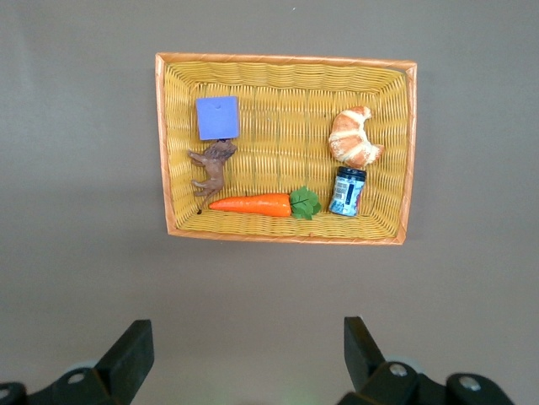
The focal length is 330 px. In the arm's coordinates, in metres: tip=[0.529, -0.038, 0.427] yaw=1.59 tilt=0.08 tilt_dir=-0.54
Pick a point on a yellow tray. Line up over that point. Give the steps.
Yellow tray: at (286, 62)
Where the gripper would land: (272, 197)
Gap right in the image ≈ 0.025 m
Gap up in the image ≈ 0.208 m
Image right, in the arm's axes = (cos(yaw), sin(yaw)) = (cos(1.59), sin(1.59)) = (-0.019, 1.000)
Image up, in the arm's axes = (-sin(yaw), cos(yaw)) = (-1.000, -0.019)
Move = gap right · image right + gap up · image up = 0.025 · (-0.019, 1.000) + 0.208 · (-1.000, -0.019) = (-0.208, 0.021) m
Target = tip + move = (0.529, -0.038) + (-0.208, 0.021) = (0.321, -0.017) m
Length of the move = √((-0.208)² + 0.021²) = 0.209 m
Lined up already (within 0.02 m)? 0.209 ≥ 0.02, so no
